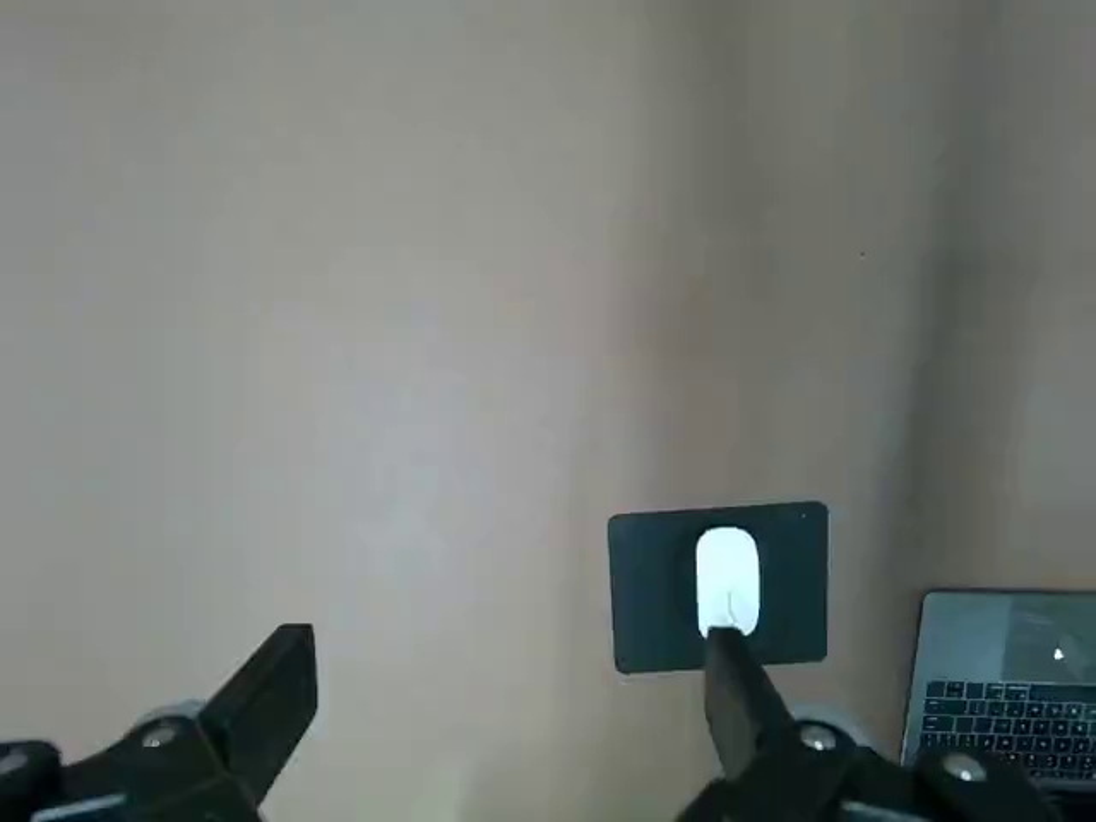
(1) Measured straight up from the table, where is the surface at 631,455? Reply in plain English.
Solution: Its height is 0.000 m.
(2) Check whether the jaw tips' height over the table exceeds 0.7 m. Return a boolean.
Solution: false
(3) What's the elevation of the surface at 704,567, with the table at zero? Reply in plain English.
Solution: It's 0.020 m up.
